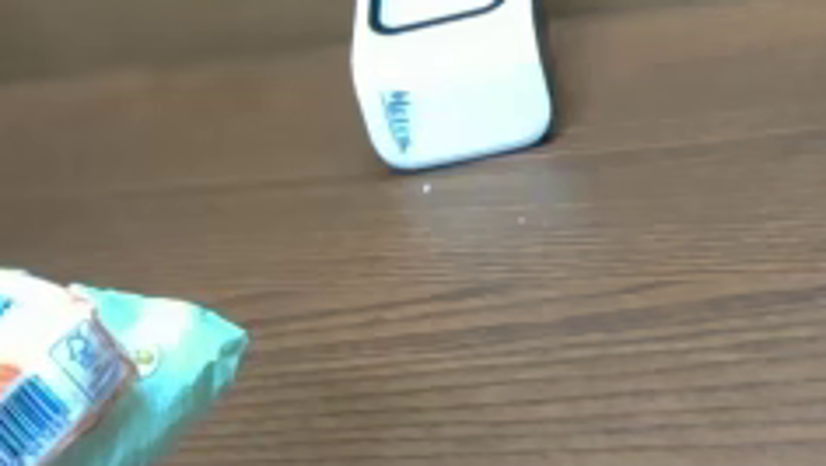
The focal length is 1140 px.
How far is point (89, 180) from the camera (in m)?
0.65
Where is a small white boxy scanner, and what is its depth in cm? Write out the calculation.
Pixel: (453, 75)
Edges: (356, 49), (539, 22)
Span in pixels = sqrt((539 - 356)^2 + (49 - 22)^2) = 185 px
True span ≈ 8.9 cm
Depth = focal length * true span / span in pixels = 1140 * 8.9 / 185 = 54.8 cm
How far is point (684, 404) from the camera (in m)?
0.37
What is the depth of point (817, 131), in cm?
49.4
